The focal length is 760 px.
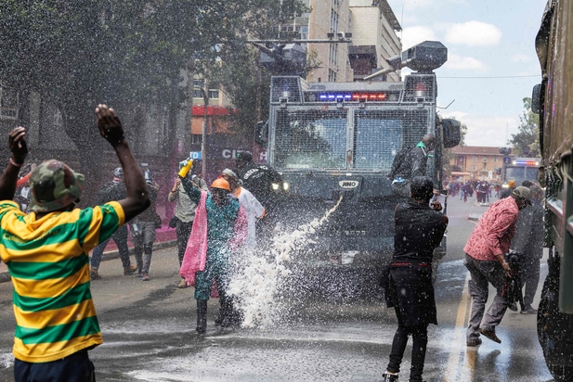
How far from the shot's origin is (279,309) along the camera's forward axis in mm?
9176

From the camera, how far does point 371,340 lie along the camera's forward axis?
761cm

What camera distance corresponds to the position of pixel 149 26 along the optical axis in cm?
2038

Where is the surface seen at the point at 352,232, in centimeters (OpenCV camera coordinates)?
(85, 53, 984)

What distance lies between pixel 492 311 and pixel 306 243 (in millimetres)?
3145

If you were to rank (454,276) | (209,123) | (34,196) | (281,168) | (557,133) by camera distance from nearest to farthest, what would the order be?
1. (34,196)
2. (557,133)
3. (281,168)
4. (454,276)
5. (209,123)

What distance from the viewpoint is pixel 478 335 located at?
24.3ft

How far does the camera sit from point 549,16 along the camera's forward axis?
605 cm

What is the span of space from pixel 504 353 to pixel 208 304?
13.1 feet

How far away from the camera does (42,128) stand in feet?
74.5

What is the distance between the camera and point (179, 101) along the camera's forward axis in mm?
25786

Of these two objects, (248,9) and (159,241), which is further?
(248,9)

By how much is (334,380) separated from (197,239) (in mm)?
2630

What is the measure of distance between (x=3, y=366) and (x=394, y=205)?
214 inches

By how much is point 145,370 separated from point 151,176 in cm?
756

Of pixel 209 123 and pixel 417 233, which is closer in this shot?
pixel 417 233

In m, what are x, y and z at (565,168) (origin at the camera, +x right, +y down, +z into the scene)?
(1.26, -0.10, 3.46)

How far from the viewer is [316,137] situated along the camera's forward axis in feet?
36.1

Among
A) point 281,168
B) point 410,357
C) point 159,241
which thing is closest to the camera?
point 410,357

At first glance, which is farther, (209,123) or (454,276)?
(209,123)

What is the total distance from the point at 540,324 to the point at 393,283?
4.63 ft

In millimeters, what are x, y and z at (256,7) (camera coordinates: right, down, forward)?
(-1135, -7000, 29148)

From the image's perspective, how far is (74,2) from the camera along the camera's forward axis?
17371mm
